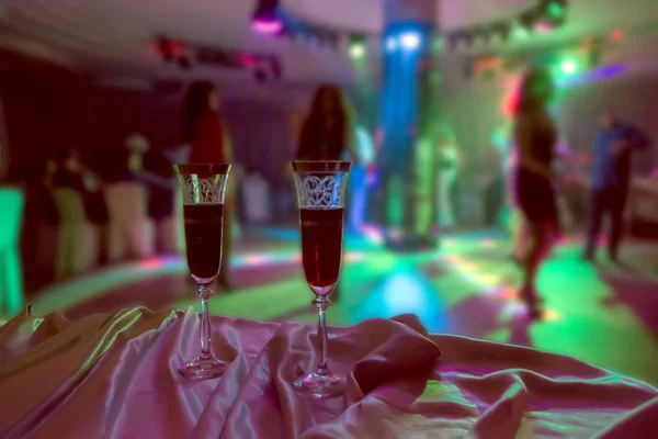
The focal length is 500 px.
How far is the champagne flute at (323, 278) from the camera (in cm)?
82.3
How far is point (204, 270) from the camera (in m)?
0.885
